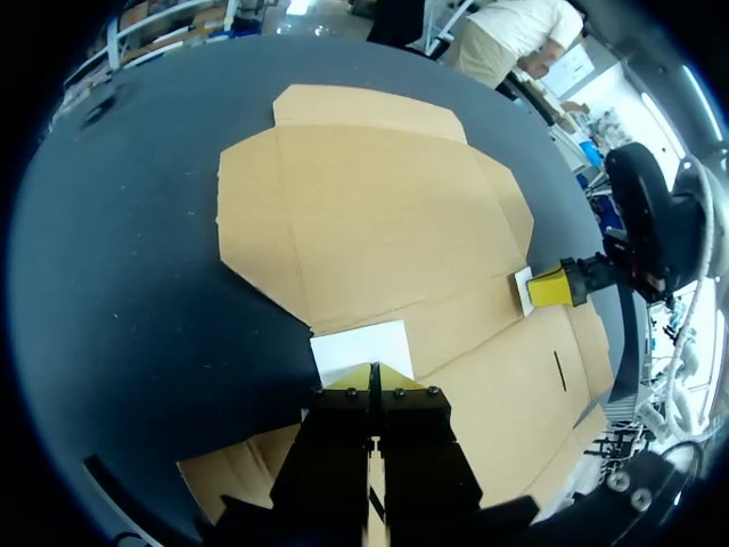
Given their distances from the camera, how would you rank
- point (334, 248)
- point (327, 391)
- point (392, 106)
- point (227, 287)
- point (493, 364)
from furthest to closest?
point (392, 106) → point (493, 364) → point (334, 248) → point (227, 287) → point (327, 391)

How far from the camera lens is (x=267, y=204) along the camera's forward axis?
4.33 inches

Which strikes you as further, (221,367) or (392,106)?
(392,106)

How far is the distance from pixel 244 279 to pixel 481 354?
0.147 metres

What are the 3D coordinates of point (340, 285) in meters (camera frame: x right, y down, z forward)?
(-0.017, 0.002, 0.118)

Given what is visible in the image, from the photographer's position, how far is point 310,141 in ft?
0.443

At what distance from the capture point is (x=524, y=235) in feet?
0.646

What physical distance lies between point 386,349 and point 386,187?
99mm

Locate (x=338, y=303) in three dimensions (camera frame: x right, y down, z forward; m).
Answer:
(-0.017, 0.011, 0.116)

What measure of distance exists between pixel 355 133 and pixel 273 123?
0.061 metres

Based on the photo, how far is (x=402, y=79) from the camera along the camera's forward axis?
21.5 centimetres

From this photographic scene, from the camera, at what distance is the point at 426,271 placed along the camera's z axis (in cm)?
14.0

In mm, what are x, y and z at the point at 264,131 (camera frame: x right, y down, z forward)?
(-74, -101, 126)

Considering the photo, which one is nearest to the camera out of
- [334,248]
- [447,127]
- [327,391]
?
[327,391]

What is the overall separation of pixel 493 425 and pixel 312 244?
6.63 inches

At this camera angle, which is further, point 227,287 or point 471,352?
point 471,352

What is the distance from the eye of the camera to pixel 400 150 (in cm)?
16.3

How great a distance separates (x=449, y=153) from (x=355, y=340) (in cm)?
17.9

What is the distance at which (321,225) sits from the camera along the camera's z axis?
122mm

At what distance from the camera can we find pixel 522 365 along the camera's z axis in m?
0.156

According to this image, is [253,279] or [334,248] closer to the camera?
[253,279]

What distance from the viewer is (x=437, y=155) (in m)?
0.179

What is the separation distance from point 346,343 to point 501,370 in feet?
0.378
